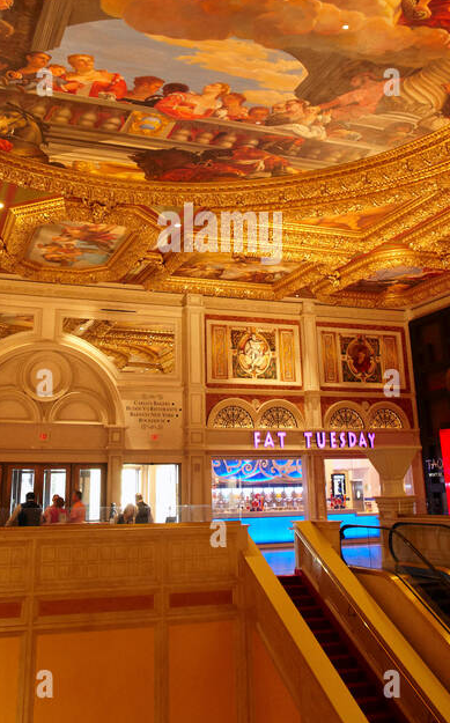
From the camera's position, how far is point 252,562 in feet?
38.8

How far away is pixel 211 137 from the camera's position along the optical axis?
11.8 meters

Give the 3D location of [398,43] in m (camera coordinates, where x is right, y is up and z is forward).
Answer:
(2.21, 4.06, 9.25)

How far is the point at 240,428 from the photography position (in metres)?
19.4

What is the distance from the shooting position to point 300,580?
1287cm

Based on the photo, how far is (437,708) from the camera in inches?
355

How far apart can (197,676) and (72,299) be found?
966 cm

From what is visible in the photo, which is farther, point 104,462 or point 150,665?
point 104,462

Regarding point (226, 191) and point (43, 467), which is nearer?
point (226, 191)

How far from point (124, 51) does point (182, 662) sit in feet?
28.5

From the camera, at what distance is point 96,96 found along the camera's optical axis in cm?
1060

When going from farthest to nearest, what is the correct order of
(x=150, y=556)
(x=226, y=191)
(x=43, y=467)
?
(x=43, y=467), (x=226, y=191), (x=150, y=556)

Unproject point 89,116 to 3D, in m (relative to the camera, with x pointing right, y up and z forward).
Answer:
(-2.05, 3.74, 11.10)

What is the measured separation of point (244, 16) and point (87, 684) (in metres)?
9.13

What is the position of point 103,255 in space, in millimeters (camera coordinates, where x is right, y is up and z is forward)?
(-2750, 2451, 16883)

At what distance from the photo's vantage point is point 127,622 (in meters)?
11.4

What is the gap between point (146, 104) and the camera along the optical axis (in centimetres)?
1084

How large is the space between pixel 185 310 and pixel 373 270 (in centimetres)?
485

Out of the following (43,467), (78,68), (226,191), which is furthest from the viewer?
(43,467)

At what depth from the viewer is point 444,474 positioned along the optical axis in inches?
813

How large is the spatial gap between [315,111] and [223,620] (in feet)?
25.7

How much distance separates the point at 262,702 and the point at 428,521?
11.9 ft

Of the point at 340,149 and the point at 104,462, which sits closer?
the point at 340,149
